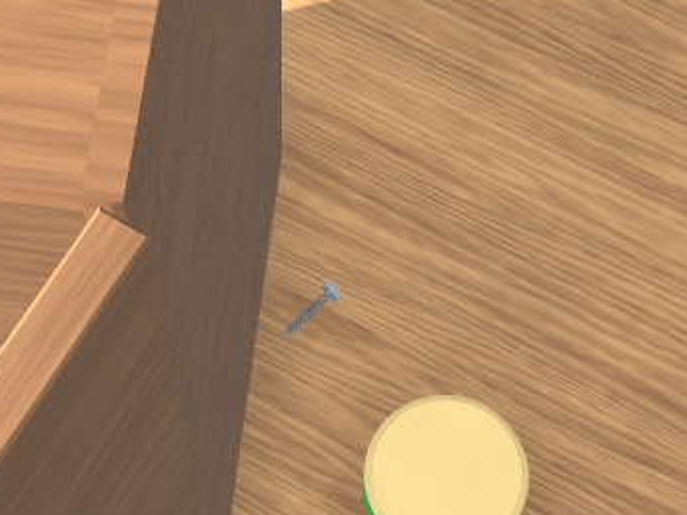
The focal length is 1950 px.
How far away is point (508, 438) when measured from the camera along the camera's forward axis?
1.014m

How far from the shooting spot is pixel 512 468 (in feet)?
3.310

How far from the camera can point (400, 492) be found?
1.003m

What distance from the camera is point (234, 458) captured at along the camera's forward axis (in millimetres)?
1003

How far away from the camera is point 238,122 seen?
0.747 m

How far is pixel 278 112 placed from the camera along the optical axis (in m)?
1.014

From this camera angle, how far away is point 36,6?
452mm
